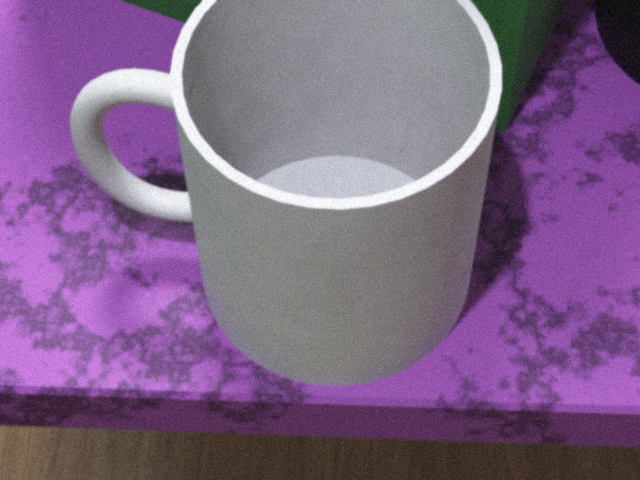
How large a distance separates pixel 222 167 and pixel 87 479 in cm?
88.8

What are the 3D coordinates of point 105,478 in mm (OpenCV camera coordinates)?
(-187, 208, 1197)

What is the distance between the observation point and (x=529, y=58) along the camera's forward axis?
483 mm

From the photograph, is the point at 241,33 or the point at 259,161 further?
the point at 259,161

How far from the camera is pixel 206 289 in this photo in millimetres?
445

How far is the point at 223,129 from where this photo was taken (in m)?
0.43

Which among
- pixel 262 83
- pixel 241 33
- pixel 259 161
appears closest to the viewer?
pixel 241 33

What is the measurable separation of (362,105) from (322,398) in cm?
9.8

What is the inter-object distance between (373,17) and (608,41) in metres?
0.13

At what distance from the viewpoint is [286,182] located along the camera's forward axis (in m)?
0.48

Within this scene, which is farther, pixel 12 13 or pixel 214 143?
pixel 12 13

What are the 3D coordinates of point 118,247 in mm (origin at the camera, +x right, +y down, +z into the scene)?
(-69, 3, 468)

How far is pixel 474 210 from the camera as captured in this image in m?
0.40

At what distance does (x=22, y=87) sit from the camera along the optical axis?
1.655ft

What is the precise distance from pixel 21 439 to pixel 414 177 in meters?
0.82

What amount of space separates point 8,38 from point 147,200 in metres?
0.12

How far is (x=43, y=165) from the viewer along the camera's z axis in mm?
486

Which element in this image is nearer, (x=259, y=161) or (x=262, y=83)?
(x=262, y=83)

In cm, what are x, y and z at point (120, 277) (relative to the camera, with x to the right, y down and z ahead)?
(-6.7, 1.3, 46.2)

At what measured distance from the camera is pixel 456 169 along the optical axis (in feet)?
1.17

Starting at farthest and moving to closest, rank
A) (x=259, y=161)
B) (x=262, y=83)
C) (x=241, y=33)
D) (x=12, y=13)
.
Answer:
(x=12, y=13)
(x=259, y=161)
(x=262, y=83)
(x=241, y=33)

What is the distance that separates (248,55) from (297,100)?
36 mm

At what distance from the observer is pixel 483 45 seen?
380 mm
